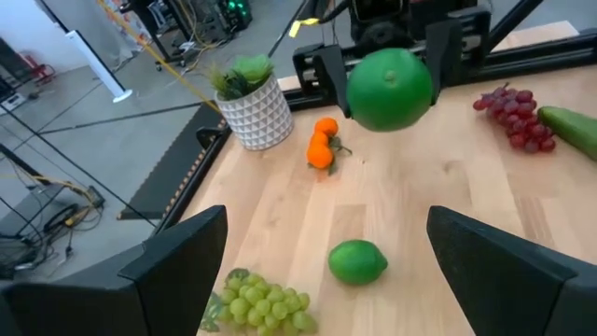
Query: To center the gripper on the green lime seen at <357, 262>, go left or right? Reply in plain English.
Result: For alignment with the green lime seen at <357, 262>, the direction of travel is right.
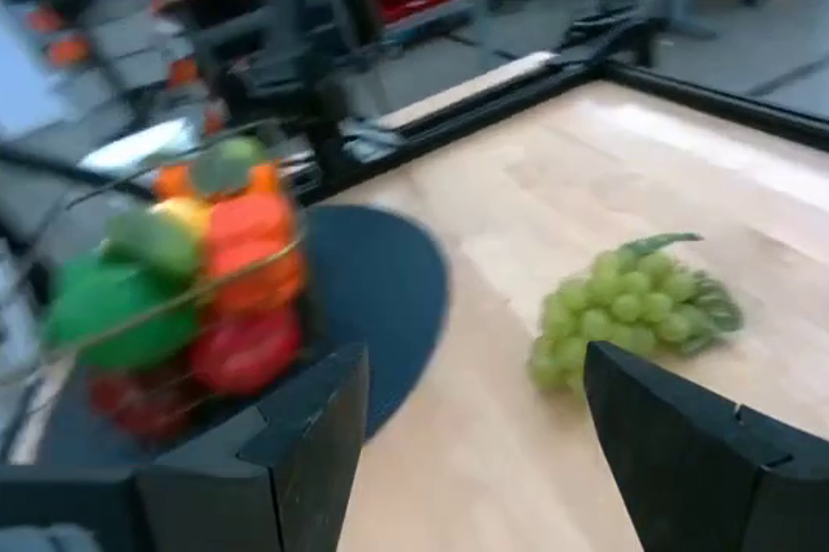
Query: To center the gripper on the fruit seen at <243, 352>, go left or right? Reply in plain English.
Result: For alignment with the fruit seen at <243, 352>, the direction of travel is left.
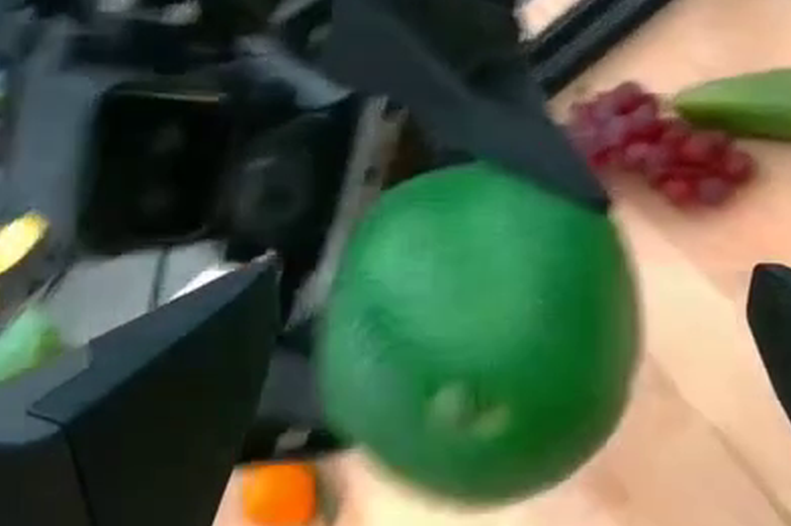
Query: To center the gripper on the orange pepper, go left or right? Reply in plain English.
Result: For alignment with the orange pepper, the direction of travel is left.
